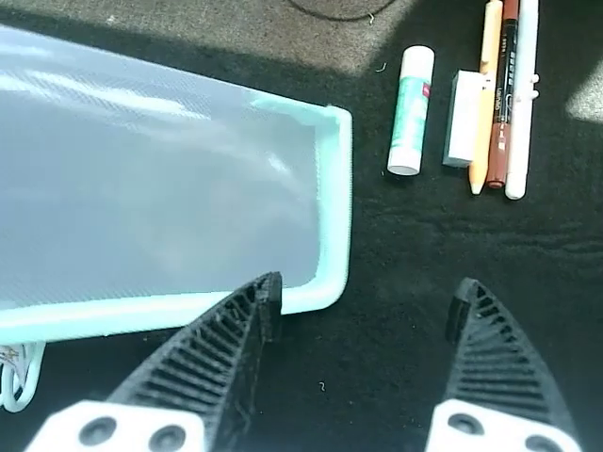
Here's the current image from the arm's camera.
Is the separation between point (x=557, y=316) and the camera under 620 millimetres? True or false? true
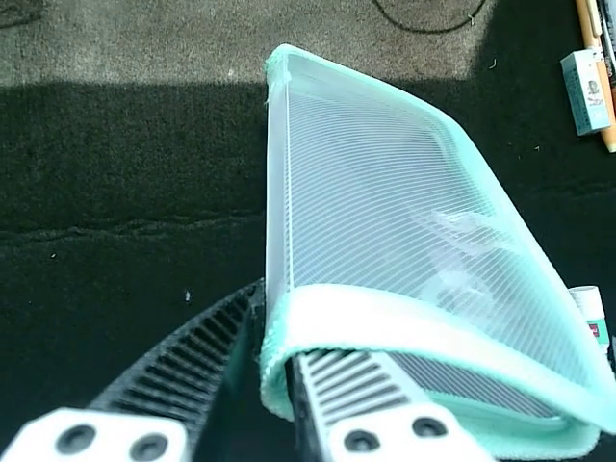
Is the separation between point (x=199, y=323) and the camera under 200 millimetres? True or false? true
